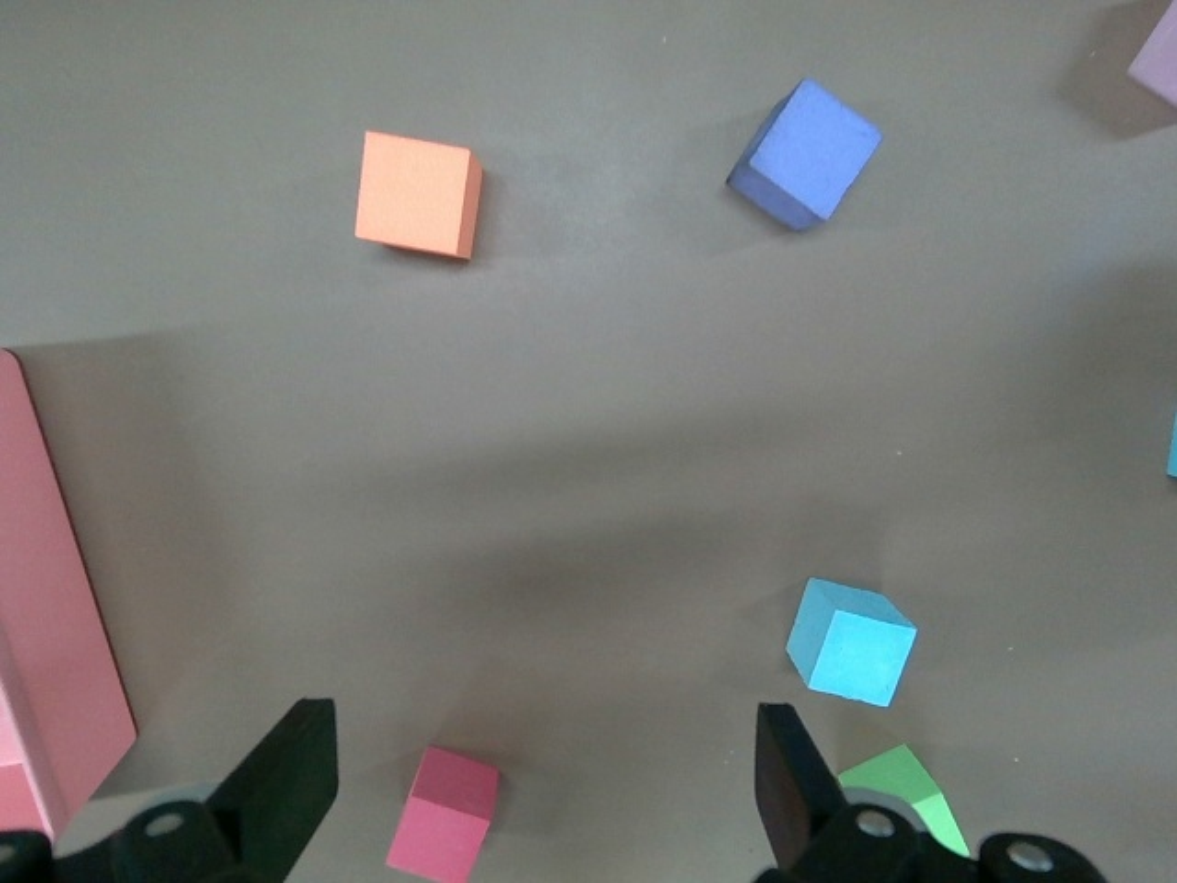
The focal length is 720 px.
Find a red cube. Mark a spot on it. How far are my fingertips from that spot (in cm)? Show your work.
Where the fingertips would meet: pixel (549, 718), depth ≈ 16.4 cm
Red cube: pixel (442, 814), depth ≈ 48.9 cm
Ahead = object depth − fingertip depth = 48.9 − 16.4 = 32.5 cm
Right of the fingertips ≈ -9.5 cm
Down from the fingertips ≈ 19.0 cm
Straight-line distance = √(ahead² + right² + down²) = √(32.5² + (-9.5)² + 19.0²) = 38.8 cm
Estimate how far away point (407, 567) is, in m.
0.517
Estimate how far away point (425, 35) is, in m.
0.447
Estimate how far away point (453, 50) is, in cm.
44.9
